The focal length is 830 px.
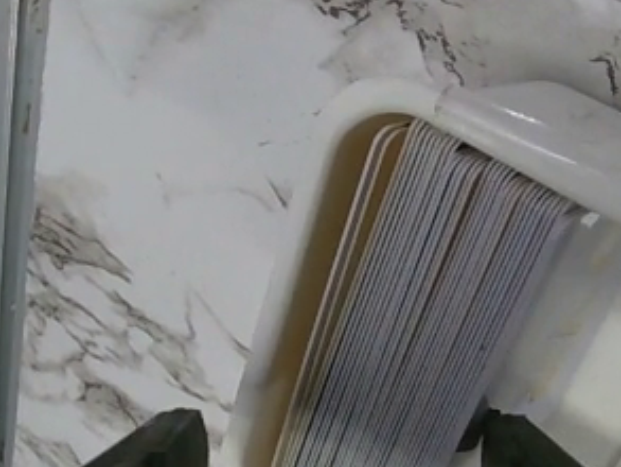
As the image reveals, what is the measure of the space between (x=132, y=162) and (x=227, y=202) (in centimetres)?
3.3

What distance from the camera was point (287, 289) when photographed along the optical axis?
14.8 centimetres

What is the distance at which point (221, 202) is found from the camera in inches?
8.91

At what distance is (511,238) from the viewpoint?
122 mm

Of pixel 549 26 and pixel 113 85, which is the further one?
pixel 113 85

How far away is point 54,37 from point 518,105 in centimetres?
14.8

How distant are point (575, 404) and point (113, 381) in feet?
0.507

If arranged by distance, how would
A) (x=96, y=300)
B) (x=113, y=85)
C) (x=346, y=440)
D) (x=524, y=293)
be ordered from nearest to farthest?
(x=524, y=293) < (x=346, y=440) < (x=113, y=85) < (x=96, y=300)

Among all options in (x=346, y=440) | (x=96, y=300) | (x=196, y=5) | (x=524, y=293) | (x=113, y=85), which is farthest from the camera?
(x=96, y=300)

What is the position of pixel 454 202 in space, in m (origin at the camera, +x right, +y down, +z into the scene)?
(0.022, -0.004, 0.125)

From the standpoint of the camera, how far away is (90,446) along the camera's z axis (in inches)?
11.54

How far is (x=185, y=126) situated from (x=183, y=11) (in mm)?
29

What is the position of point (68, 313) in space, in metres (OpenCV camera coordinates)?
(-0.078, 0.026, 0.276)

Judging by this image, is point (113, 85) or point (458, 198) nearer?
point (458, 198)

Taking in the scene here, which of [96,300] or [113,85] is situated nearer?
[113,85]

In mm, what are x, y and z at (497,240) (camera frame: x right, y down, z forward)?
(28, 1, 124)

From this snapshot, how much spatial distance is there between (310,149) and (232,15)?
1.43 inches

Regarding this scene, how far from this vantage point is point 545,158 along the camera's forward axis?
114 mm

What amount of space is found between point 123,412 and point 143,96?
10.8cm

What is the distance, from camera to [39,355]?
29.1 cm

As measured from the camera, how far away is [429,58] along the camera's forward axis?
18.3 centimetres

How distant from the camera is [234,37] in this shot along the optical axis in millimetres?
208

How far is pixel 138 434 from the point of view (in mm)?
127
